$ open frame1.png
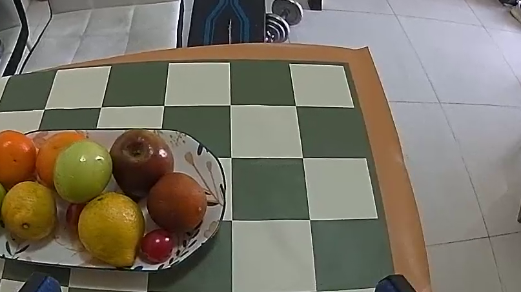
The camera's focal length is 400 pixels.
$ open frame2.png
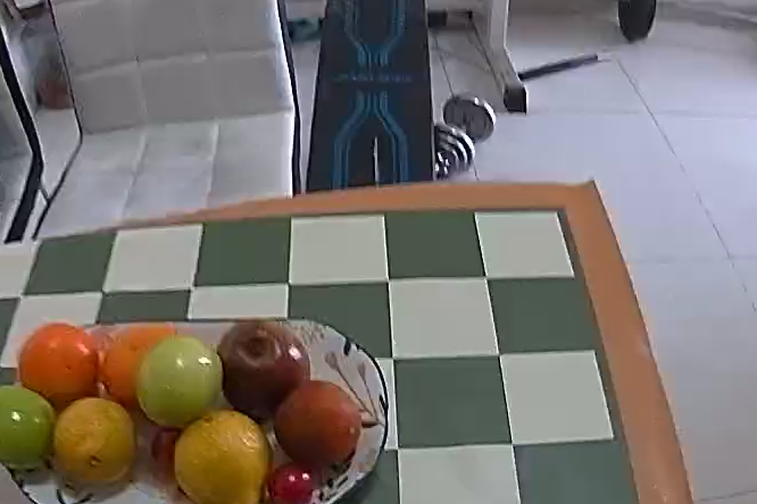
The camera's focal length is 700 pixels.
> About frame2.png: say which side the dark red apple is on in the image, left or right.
left
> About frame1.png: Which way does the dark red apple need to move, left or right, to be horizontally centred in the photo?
right
